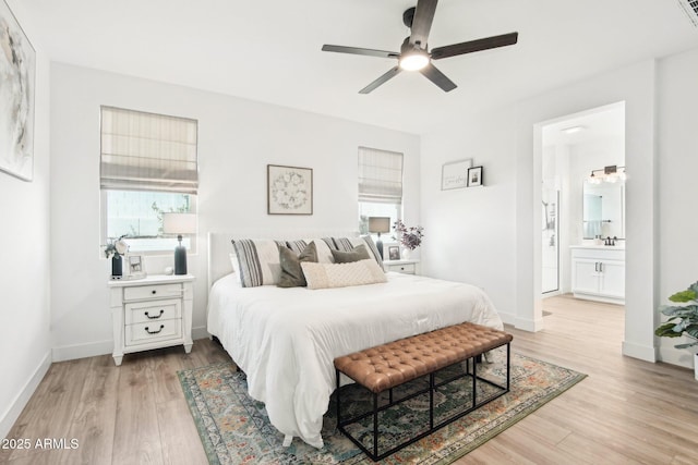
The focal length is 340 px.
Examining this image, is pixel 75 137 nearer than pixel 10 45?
No

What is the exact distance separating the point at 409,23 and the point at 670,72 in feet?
8.33

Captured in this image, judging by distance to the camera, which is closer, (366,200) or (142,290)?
(142,290)

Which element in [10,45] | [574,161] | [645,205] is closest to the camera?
[10,45]

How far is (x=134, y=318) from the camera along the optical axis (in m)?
3.05

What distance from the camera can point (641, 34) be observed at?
2.69 m

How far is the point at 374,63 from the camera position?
314 cm

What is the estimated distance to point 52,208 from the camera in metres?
3.11

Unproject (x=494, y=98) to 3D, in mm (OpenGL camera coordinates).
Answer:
(1732, 1596, -4043)

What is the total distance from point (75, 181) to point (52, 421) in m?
2.11

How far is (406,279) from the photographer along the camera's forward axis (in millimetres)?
3496

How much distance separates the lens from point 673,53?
119 inches

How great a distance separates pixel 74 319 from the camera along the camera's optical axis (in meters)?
3.18

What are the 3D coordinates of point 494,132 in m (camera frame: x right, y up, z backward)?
(1.90, 1.31, -4.44)

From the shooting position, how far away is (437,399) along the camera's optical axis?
2418 mm

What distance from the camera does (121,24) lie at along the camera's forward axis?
2.55m

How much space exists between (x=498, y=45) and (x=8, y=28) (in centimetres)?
304

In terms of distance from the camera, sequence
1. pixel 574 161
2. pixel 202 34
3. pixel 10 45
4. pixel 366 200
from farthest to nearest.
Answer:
pixel 574 161
pixel 366 200
pixel 202 34
pixel 10 45

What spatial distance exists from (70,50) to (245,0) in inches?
72.1

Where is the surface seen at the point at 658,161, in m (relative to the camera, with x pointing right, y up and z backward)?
(2.85, 0.65, -3.13)

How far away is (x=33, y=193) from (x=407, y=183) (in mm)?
4450

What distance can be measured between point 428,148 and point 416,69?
10.0ft
